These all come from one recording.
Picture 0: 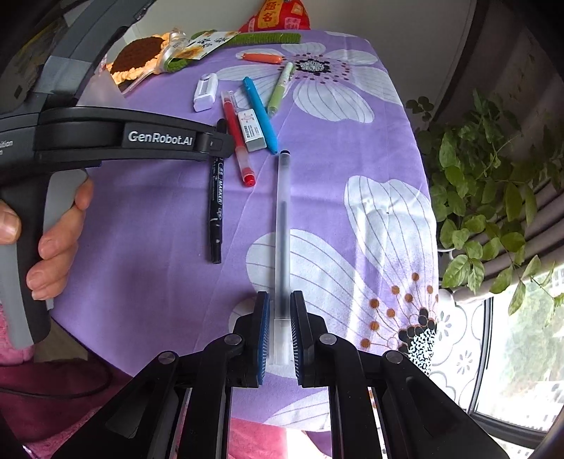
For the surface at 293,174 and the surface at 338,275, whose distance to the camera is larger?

The surface at 293,174

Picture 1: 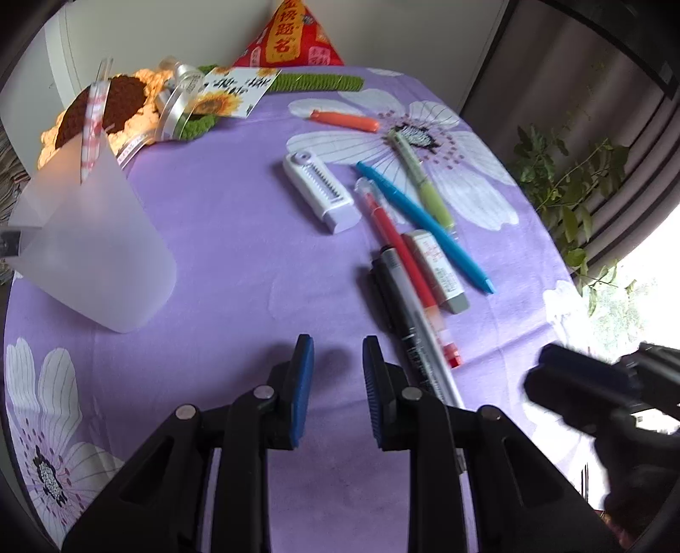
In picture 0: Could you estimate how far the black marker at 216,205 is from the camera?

Approximately 14.9 centimeters

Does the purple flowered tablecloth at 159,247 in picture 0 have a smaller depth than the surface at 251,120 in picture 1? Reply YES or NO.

YES

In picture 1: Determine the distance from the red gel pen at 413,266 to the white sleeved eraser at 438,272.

Approximately 1.6 centimeters

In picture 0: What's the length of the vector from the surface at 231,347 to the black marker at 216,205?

Approximately 10.4 centimeters

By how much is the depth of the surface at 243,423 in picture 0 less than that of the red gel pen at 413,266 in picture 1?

5.6 centimeters

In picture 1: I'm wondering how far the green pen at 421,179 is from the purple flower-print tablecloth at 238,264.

Approximately 15.5 centimeters

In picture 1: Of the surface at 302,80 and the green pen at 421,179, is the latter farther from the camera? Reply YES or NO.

NO

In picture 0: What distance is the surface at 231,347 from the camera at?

Approximately 7.3 centimeters

